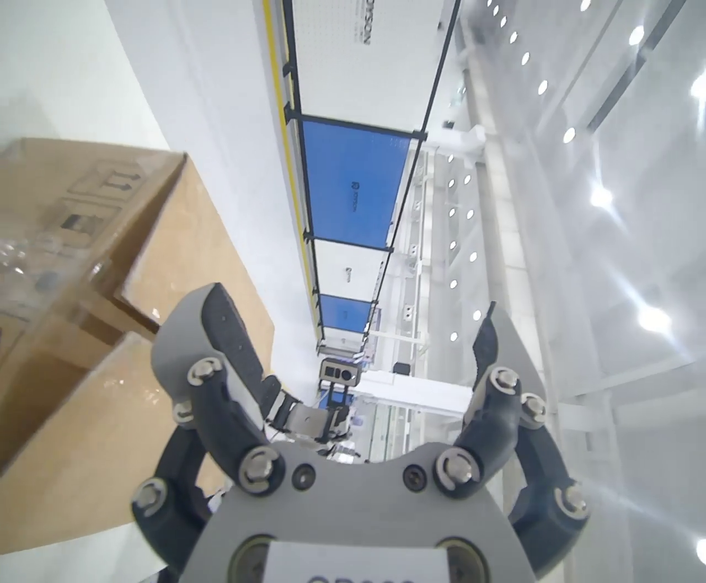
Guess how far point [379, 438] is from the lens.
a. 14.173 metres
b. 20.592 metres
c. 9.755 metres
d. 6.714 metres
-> d
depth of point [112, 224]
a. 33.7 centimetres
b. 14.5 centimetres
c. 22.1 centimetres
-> b
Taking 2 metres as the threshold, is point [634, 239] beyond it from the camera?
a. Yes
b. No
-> a
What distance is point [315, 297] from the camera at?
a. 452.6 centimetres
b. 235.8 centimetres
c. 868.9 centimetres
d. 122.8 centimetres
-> a
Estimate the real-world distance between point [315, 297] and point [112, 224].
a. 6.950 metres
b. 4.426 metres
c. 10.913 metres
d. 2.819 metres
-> b
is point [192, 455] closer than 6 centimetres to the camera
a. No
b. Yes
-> a
